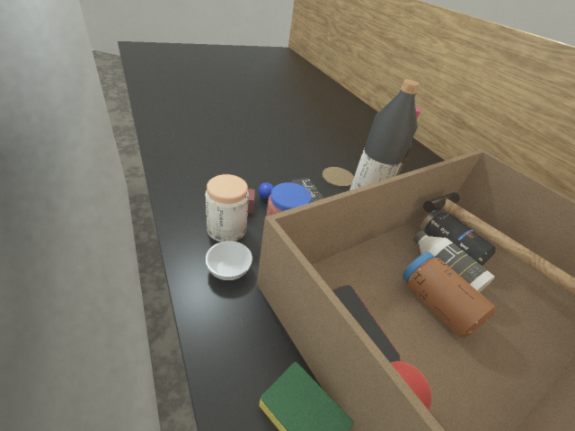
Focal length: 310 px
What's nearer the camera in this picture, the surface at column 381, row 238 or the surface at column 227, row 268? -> Should be the surface at column 227, row 268.
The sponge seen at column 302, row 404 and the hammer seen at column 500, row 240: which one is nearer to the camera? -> I'd say the sponge.
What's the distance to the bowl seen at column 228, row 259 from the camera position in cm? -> 59.6 cm, roughly.
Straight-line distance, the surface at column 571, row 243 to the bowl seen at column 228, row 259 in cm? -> 70.4 cm or so.
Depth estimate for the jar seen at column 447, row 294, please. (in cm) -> Approximately 52.4 cm.
